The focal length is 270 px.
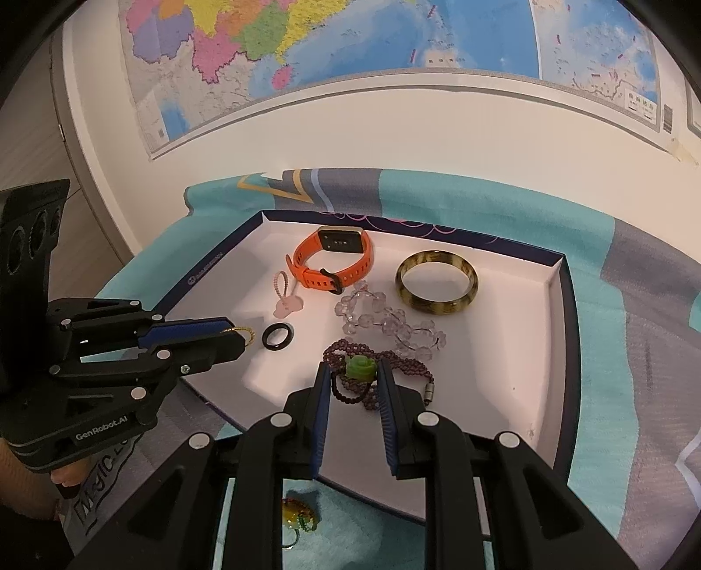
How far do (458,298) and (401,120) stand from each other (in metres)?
0.189

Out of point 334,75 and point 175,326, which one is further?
point 334,75

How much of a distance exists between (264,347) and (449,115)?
25.9cm

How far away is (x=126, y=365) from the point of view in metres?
0.084

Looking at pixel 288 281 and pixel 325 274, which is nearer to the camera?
pixel 325 274

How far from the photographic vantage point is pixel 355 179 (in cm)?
27.9

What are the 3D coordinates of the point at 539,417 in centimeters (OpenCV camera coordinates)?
(10.4, 6.3, 11.2)

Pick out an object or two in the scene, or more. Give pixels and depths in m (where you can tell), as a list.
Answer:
- map (351, 53)
- small yellow-green trinket (298, 515): 0.093 m
- green rose (360, 367): 0.122 m

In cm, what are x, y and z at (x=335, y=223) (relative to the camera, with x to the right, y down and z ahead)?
(-1.5, -7.4, 24.1)

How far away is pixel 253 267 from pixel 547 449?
0.887 ft

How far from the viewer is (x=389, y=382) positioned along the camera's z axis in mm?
101

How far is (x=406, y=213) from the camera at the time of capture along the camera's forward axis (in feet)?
0.889

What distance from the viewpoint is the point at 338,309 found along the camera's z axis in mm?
191

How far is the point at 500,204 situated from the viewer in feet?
0.699

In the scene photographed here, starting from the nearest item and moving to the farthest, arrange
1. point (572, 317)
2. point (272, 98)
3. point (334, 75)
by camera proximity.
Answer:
1. point (572, 317)
2. point (334, 75)
3. point (272, 98)

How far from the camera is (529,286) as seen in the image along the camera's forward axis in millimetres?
174

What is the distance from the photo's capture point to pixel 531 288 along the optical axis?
0.172m

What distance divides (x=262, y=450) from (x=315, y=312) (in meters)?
0.135
